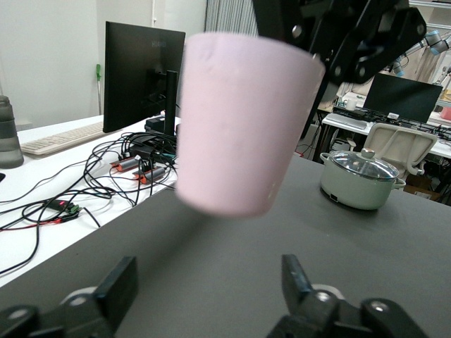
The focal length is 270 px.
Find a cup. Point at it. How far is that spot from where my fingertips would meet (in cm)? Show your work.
Where the fingertips would meet: pixel (210, 275), depth ≈ 16.4 cm
Cup: pixel (251, 87), depth ≈ 12.0 cm
Forward = object depth − fingertip depth = 12.0 − 16.4 = -4.4 cm
Right of the fingertips ≈ 2.1 cm
Down from the fingertips ≈ -9.9 cm
Distance = √(forward² + right² + down²) = √((-4.4)² + 2.1² + (-9.9)²) = 11.0 cm
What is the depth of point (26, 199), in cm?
72.5
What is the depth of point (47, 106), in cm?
216.9
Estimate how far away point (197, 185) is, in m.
0.144
